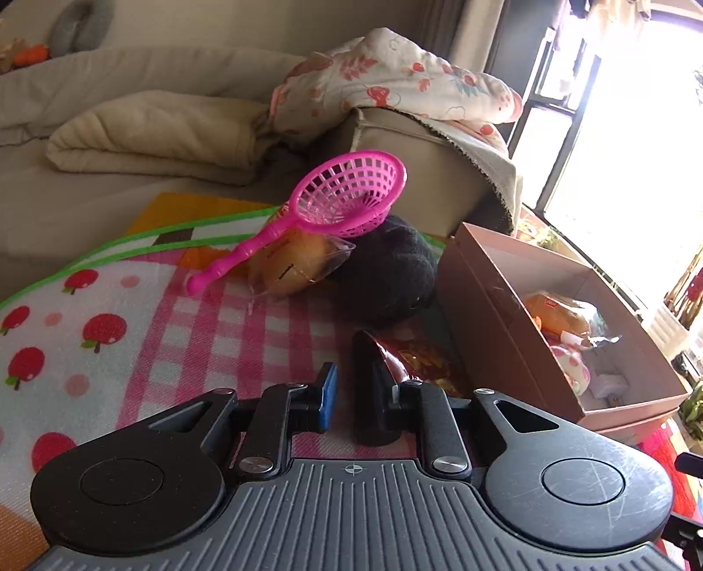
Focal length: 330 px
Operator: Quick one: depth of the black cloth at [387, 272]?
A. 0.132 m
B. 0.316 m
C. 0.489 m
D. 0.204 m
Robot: D
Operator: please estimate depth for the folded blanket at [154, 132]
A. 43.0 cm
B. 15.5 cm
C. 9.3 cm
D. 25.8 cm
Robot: A
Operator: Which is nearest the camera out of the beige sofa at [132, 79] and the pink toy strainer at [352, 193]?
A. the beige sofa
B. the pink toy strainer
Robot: B
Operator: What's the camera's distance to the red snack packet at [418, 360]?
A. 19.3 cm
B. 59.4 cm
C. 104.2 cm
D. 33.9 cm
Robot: A
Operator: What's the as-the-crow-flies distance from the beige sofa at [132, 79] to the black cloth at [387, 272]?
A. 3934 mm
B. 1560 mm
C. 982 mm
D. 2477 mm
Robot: C
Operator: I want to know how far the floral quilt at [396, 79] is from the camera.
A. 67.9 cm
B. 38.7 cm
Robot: B
